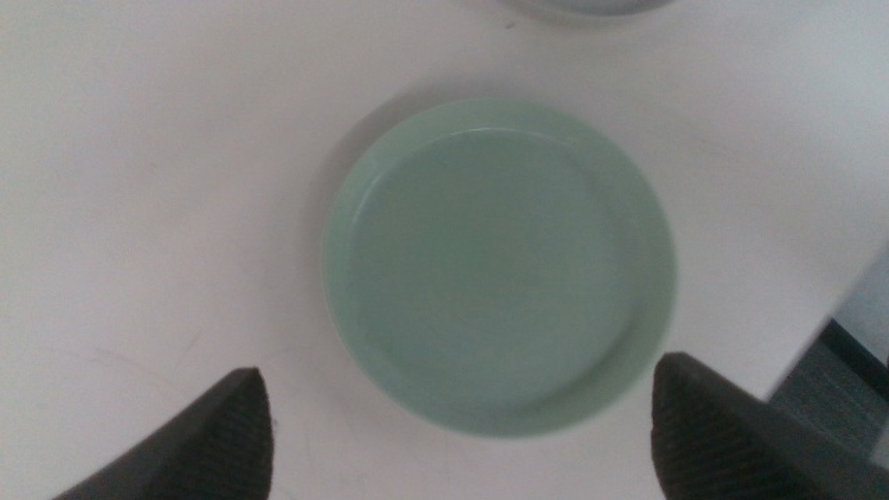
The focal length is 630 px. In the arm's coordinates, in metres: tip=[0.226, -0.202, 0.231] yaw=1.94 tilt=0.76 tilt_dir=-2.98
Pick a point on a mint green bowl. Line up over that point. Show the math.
Mint green bowl: at (502, 264)
Spot straight below the gripper: (378, 470)
Error right in the image ≈ 0.068 m
Error up in the image ≈ 0.109 m
Image right, in the arm's axes = (cos(yaw), sin(yaw)) = (cos(1.94), sin(1.94)) = (-0.361, 0.933)
Image up, in the arm's axes = (-sin(yaw), cos(yaw)) = (-0.933, -0.361)
Move = error right × image right + error up × image up = 0.068 × (-0.361, 0.933) + 0.109 × (-0.933, -0.361) = (-0.126, 0.024) m
Target = tip + move = (0.226, -0.202) + (-0.126, 0.024) = (0.100, -0.178) m
Length of the move = √((-0.126)² + 0.024²) = 0.128 m
Lined up to begin with (within 0.02 m)? 0.128 ≥ 0.02, so no
